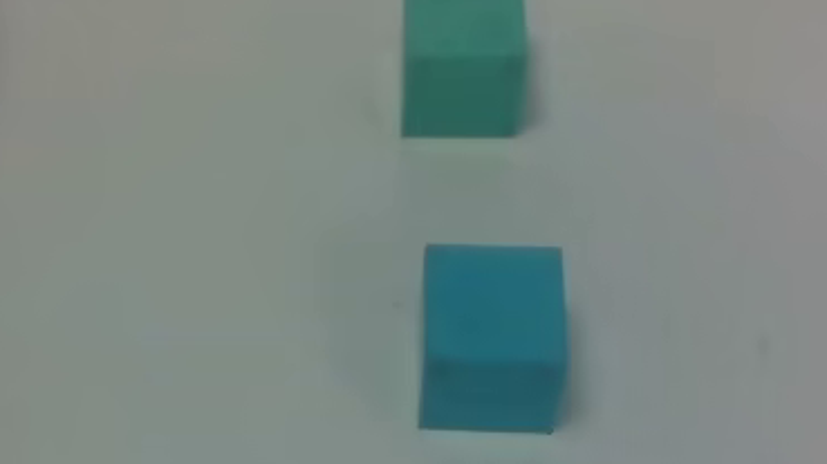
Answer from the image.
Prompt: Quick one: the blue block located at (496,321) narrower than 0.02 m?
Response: nope

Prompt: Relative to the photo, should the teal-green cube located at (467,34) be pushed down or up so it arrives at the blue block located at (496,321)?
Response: down

